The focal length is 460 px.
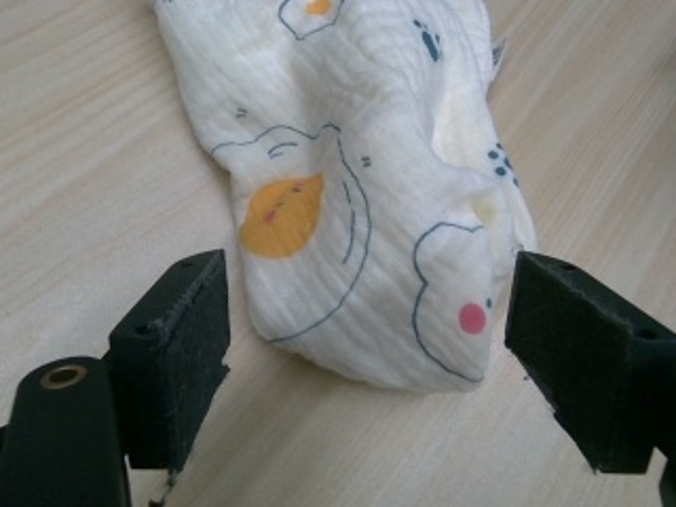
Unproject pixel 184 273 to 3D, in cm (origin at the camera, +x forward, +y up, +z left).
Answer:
(8.7, -0.4, 2.9)

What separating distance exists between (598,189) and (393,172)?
0.438 feet

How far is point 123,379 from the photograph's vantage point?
2.69 inches

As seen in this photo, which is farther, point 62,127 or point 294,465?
point 62,127

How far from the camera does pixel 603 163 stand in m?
0.21

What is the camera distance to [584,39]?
245 millimetres

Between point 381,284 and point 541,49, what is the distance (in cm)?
18.2

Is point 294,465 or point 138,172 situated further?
point 138,172

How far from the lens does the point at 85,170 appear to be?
0.16 m

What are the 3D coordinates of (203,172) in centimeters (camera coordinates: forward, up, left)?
(16.7, 3.0, 4.9)

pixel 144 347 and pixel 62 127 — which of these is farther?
pixel 62 127

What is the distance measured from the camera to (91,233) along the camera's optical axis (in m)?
0.15

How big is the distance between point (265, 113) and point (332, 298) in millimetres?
73

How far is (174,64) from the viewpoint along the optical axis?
0.16 metres

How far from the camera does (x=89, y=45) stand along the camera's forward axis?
6.90 inches

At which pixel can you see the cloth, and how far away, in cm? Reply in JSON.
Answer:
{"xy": [368, 201], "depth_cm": 12.5}

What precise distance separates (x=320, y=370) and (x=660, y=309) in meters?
0.15

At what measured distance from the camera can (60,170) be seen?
15.5 cm
